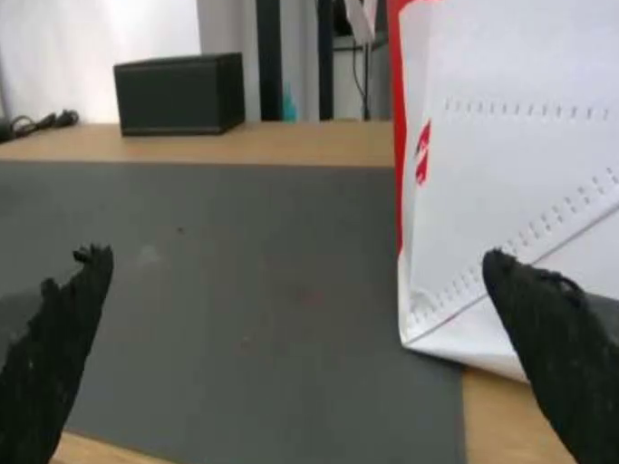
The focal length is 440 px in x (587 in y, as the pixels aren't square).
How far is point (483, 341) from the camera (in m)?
0.22
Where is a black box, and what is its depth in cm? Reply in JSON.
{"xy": [190, 95], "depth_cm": 74.5}
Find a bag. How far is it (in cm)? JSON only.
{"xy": [544, 47], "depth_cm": 17.3}
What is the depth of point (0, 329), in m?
0.09
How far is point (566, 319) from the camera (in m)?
0.09
